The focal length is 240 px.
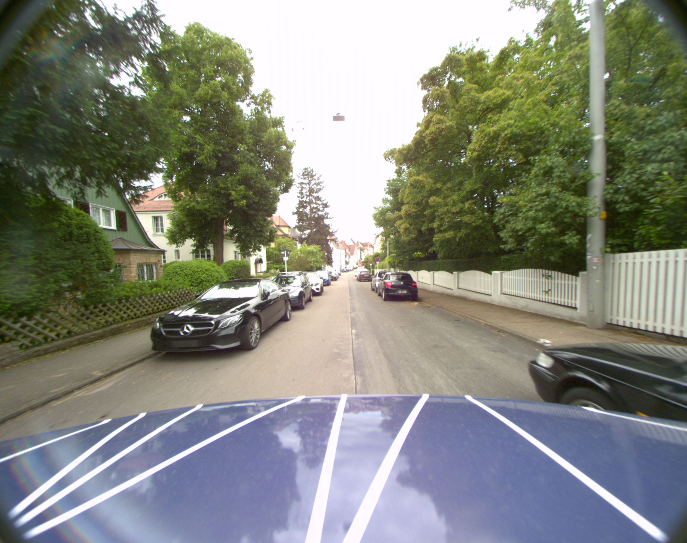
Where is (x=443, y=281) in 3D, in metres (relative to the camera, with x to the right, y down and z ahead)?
(5.94, 0.47, 14.47)

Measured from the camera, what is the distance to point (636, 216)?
183 inches

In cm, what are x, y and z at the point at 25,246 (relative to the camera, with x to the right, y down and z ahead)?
(-665, -57, 503)

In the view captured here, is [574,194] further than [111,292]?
No

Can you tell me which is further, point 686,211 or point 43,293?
point 43,293

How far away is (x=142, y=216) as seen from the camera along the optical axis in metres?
22.2

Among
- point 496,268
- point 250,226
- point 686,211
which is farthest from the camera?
point 250,226

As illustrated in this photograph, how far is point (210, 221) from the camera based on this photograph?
19600mm

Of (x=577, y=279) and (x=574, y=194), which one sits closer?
(x=574, y=194)

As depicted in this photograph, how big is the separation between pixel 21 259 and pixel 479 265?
45.8 ft

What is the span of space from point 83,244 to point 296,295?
718cm

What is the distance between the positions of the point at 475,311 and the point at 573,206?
453cm

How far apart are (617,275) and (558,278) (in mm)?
1543

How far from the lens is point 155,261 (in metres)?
13.1

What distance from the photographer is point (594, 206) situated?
4.94 metres

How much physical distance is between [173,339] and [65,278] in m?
3.31

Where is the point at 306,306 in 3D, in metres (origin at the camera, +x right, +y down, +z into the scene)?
(-1.87, 1.59, 11.75)

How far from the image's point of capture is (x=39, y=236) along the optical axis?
500 cm

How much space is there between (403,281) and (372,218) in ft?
32.9

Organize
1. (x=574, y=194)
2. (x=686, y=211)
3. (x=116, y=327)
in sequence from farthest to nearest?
(x=116, y=327), (x=574, y=194), (x=686, y=211)

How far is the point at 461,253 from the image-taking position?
17034 millimetres

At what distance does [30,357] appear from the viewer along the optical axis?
4541 mm

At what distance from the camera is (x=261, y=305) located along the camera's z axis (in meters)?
5.75
